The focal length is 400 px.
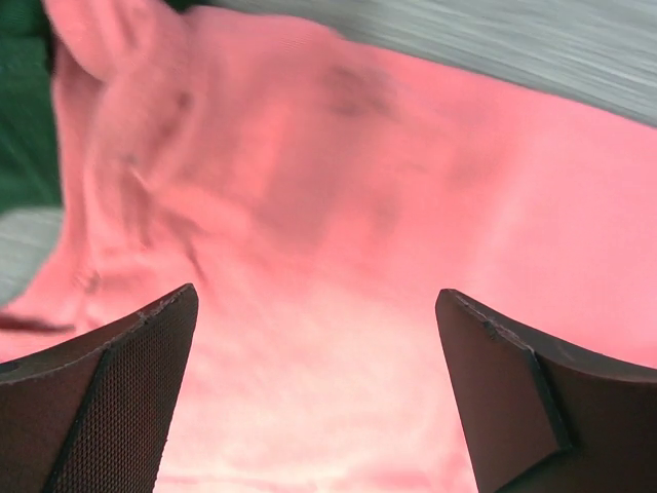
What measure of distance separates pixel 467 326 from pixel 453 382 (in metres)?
0.026

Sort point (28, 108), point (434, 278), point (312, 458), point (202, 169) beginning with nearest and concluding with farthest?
point (28, 108), point (202, 169), point (434, 278), point (312, 458)

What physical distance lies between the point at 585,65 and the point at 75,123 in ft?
0.638

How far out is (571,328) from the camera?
0.676ft

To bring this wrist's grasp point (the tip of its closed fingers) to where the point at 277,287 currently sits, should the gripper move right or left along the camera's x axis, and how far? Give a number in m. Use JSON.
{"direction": "left", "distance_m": 0.022}

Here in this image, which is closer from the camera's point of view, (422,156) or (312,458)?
(422,156)

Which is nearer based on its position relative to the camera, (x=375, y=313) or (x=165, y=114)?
(x=165, y=114)

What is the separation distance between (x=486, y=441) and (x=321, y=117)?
0.424 ft

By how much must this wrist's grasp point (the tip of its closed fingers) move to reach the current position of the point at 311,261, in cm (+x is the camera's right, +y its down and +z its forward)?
(-0.5, -1.2, 4.1)

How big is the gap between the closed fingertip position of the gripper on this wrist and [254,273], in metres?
0.055

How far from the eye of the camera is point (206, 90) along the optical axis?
162 mm

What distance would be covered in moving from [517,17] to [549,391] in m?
0.142

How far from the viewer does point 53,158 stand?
0.462 ft

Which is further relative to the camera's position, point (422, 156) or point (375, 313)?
point (375, 313)

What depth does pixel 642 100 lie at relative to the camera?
0.540 ft

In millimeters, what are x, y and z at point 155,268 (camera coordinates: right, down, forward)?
(-83, 9, 191)

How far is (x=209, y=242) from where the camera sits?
187 mm

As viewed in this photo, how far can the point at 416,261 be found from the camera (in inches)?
7.52

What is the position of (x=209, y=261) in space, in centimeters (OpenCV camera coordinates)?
(-5.6, 0.6, 19.0)

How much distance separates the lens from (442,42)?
156mm

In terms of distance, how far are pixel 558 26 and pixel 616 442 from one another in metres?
0.155

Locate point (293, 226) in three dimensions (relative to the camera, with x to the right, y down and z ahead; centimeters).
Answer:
(-1.7, -1.0, 18.4)

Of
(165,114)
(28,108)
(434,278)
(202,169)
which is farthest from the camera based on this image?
(434,278)

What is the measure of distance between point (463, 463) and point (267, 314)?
0.153m

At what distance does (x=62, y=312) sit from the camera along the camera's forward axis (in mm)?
200

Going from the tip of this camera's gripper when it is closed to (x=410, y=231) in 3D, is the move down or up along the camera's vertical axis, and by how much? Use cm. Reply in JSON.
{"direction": "up", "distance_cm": 2.6}

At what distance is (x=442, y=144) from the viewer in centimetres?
17.1
